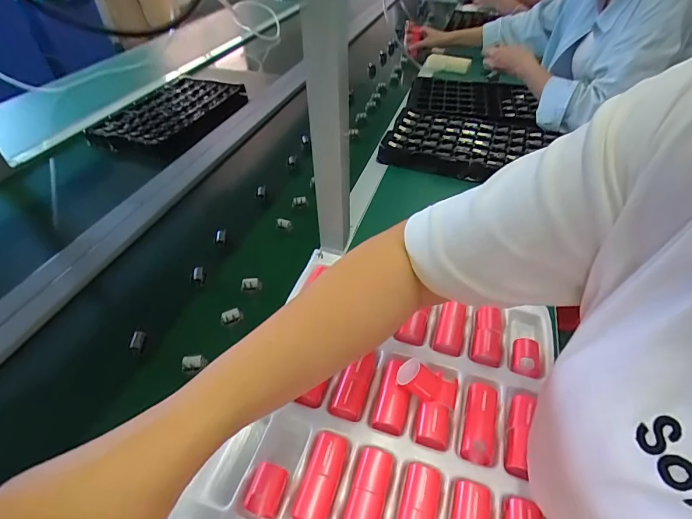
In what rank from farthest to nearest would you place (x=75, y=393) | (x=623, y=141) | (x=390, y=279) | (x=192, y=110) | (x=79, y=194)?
(x=79, y=194)
(x=192, y=110)
(x=75, y=393)
(x=390, y=279)
(x=623, y=141)

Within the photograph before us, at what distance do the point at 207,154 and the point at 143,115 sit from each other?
0.970ft

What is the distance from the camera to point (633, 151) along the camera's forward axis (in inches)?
8.49

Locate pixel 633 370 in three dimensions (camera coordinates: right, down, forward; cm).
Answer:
(16.0, 6.2, 21.2)

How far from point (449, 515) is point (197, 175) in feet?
2.43

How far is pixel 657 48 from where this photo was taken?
2.331 feet

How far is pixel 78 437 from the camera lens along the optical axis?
0.79 meters

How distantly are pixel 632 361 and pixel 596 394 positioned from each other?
2.9 centimetres

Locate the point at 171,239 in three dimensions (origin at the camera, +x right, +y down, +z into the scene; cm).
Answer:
(-41.2, -4.7, 89.7)

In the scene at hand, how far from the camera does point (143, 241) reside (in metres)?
0.85

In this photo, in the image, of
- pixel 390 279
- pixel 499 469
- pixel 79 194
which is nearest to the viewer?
pixel 390 279

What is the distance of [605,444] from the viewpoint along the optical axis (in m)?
0.21

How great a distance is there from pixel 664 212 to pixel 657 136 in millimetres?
41

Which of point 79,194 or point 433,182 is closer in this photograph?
point 433,182

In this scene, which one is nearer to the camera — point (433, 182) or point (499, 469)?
point (499, 469)

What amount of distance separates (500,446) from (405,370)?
11.0cm

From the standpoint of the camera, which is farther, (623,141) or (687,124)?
(623,141)

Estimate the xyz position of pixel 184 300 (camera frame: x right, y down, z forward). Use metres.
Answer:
(-0.411, 0.104, 0.965)

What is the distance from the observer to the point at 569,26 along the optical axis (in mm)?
965

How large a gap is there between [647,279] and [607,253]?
0.101ft

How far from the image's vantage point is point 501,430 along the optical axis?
1.221 feet

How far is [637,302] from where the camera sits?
8.71 inches

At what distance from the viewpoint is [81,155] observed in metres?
0.99
